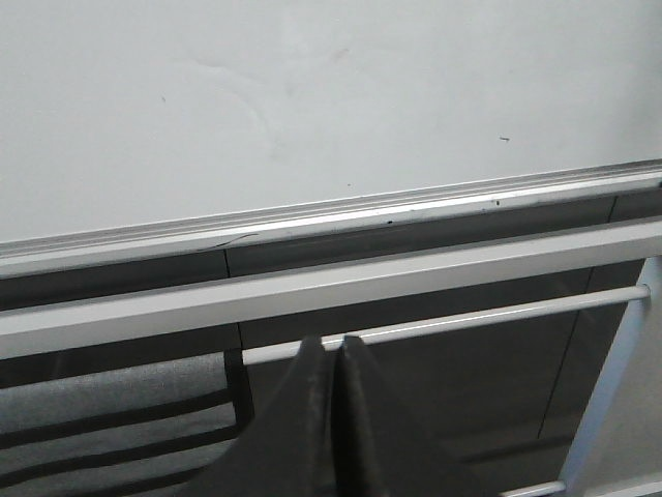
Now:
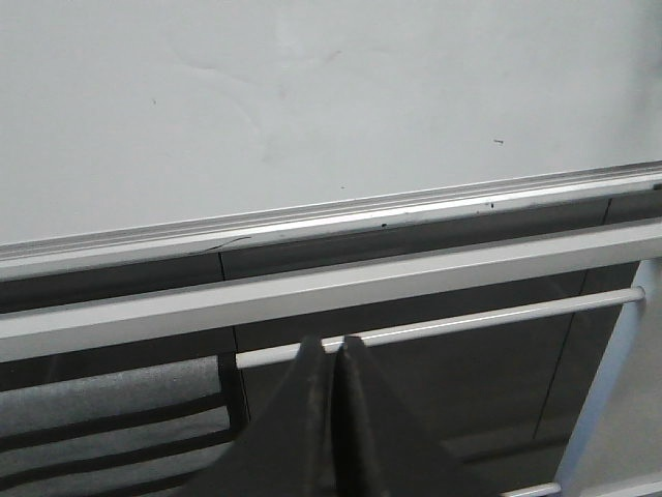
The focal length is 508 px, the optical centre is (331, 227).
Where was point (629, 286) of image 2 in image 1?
[634, 284]
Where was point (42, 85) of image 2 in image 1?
[53, 82]
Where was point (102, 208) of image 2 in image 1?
[112, 205]
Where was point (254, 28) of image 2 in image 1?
[263, 26]
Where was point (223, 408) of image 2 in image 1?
[230, 404]
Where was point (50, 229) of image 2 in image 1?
[59, 225]
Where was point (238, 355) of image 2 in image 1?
[244, 352]
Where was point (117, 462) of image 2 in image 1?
[124, 458]
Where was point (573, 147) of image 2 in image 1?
[578, 145]
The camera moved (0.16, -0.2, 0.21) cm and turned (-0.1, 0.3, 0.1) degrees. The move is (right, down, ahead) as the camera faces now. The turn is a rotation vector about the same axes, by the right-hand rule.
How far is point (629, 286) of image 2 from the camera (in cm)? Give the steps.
In image 1: (634, 284)
Lens distortion: small
Corrected for the turn = (634, 284) rotated by (0.1, -0.3, -0.1) degrees = (630, 282)
Shift in y = 282 - 286 = -4 px, too small to triangulate
Depth by eye ≈ 37.7 cm
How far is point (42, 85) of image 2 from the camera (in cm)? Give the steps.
In image 1: (53, 82)
Lens distortion: small
Corrected for the turn = (53, 82) rotated by (0.1, -0.3, -0.1) degrees = (49, 81)
Shift in x = 49 - 42 = 7 px, too small to triangulate
Depth by eye ≈ 21.7 cm
